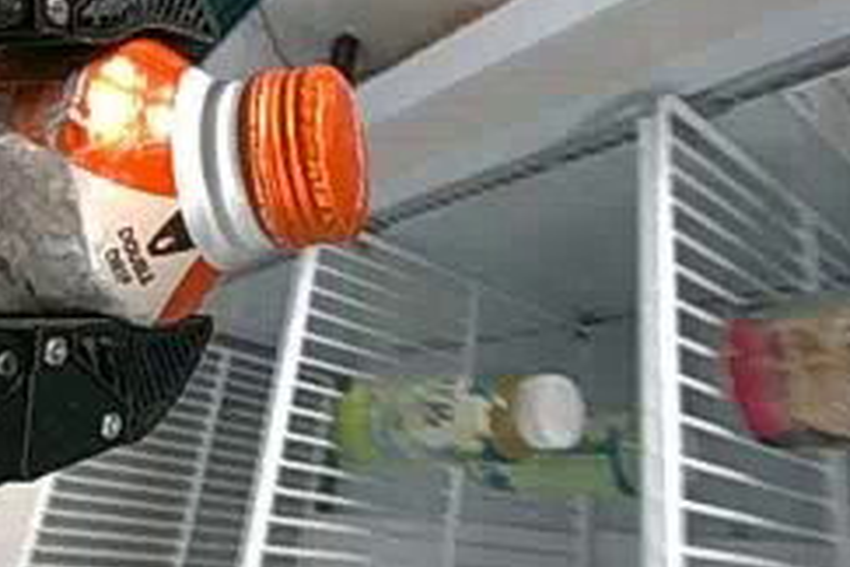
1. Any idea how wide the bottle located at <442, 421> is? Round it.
0.05 meters.
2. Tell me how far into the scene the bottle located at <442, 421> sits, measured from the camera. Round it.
0.45 meters.
